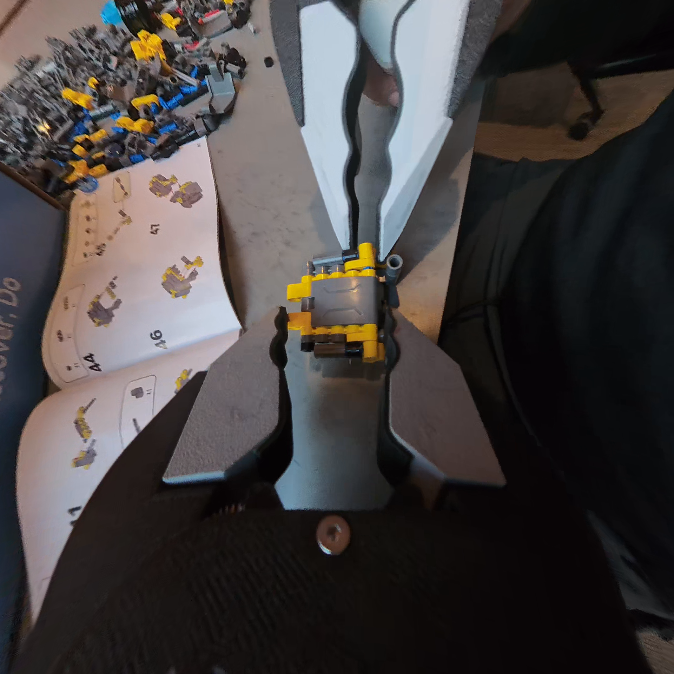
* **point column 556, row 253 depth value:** 183 millimeters
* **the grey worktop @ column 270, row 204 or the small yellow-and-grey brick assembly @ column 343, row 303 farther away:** the grey worktop
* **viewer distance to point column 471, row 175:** 301 millimeters
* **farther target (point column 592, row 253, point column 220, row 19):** point column 220, row 19
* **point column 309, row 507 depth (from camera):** 142 millimeters
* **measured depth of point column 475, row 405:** 80 millimeters
